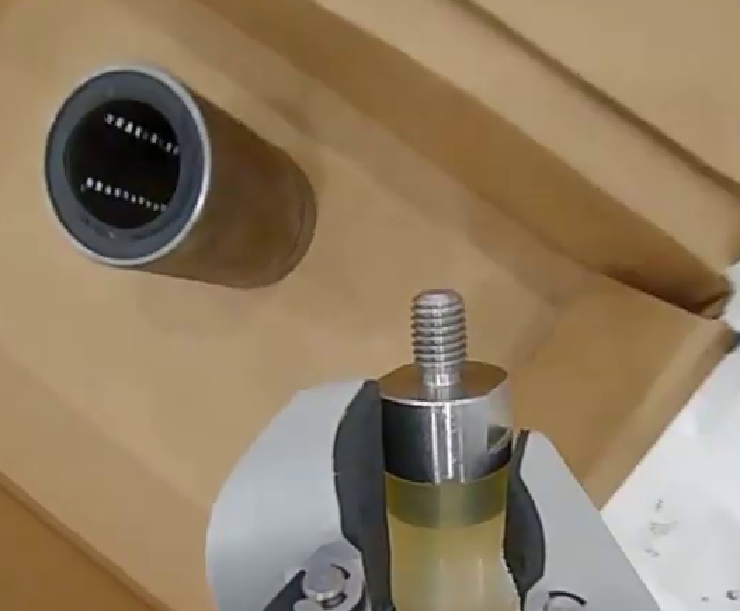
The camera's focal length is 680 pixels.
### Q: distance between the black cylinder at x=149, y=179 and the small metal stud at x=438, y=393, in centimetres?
13.4cm

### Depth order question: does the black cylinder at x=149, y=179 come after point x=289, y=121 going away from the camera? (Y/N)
N

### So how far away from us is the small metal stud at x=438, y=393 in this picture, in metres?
0.110m

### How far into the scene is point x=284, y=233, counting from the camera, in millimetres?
230mm

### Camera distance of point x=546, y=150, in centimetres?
16.6cm

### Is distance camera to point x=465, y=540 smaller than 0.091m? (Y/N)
N

